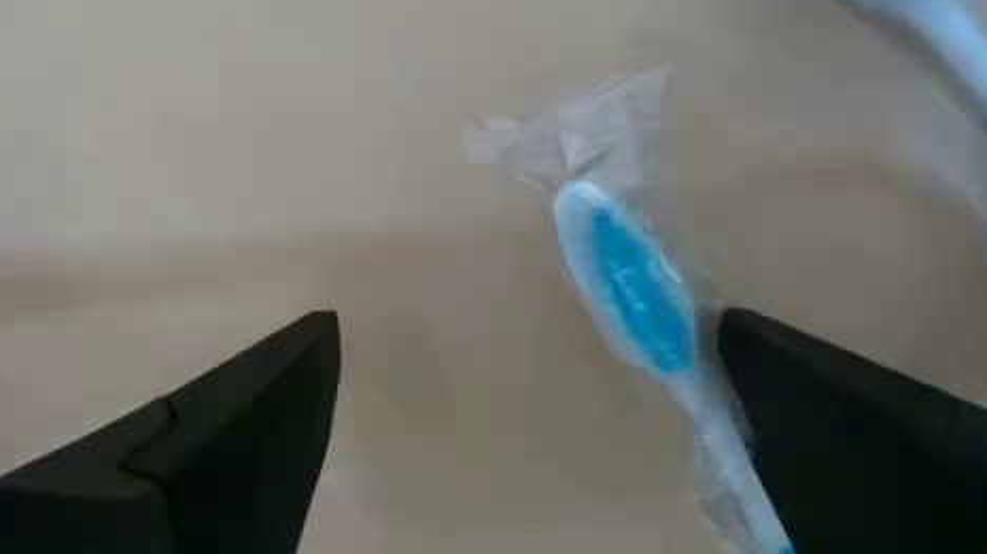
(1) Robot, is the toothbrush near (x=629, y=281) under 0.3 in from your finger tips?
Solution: no
